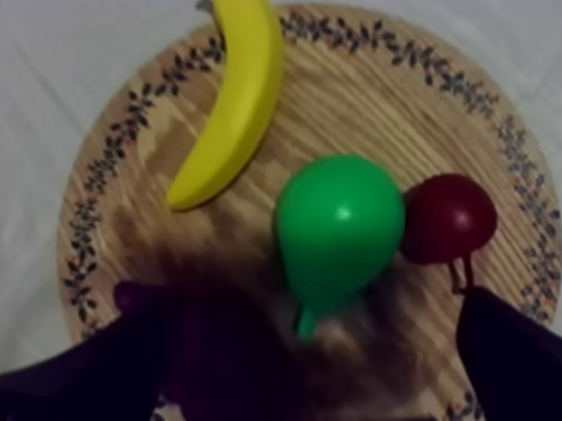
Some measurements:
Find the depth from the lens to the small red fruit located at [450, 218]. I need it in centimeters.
21.3
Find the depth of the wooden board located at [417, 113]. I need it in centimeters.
26.7
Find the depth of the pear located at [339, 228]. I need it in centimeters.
20.3
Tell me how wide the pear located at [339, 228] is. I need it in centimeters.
6.2
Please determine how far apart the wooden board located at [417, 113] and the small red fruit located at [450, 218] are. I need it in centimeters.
8.5
